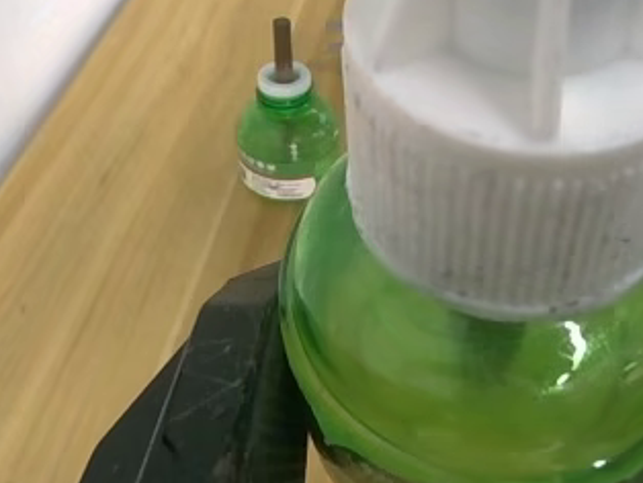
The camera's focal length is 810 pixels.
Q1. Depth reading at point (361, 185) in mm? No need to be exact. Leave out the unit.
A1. 62

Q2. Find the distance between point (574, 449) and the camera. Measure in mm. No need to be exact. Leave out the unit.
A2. 65

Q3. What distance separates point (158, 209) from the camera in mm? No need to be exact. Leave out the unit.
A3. 353

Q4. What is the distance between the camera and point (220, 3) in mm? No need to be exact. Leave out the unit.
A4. 475

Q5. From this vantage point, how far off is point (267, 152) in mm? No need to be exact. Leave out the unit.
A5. 316

